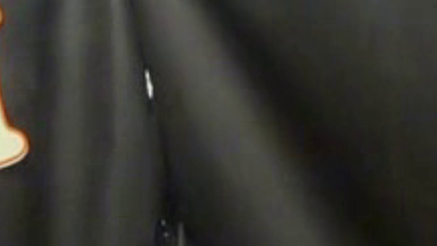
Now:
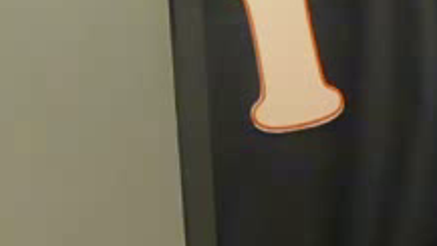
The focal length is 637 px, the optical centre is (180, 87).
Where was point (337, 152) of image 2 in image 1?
[28, 194]
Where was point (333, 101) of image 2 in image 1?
[17, 143]
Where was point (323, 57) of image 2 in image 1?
[6, 99]
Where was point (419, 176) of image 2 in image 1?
[115, 216]
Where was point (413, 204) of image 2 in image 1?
[111, 244]
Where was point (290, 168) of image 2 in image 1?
out of view
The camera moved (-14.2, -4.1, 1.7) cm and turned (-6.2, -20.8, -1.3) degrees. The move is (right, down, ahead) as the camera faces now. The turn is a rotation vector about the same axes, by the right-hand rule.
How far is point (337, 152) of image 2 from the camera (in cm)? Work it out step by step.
In image 1: (28, 194)
Lens distortion: too large to triangulate
Estimated depth ~ 101.6 cm
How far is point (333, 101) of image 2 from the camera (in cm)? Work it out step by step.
In image 1: (17, 143)
Lens distortion: too large to triangulate
Estimated depth ~ 101.4 cm
